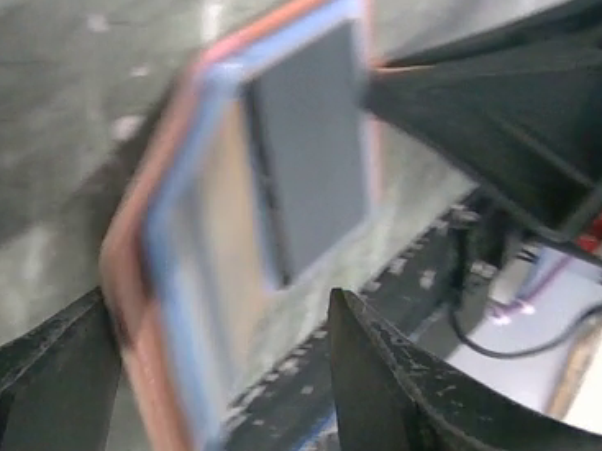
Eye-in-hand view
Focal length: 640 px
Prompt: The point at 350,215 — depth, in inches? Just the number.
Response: 10.3

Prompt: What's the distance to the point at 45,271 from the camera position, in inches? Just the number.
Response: 6.6

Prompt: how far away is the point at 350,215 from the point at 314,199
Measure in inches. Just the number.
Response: 1.2

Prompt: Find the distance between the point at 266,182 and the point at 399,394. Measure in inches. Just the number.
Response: 5.2

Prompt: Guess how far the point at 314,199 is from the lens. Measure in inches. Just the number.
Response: 9.3

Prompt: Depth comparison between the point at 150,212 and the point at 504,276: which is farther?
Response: point at 504,276

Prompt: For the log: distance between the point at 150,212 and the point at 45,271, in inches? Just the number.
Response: 1.3

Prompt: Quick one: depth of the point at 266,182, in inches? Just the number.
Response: 8.4

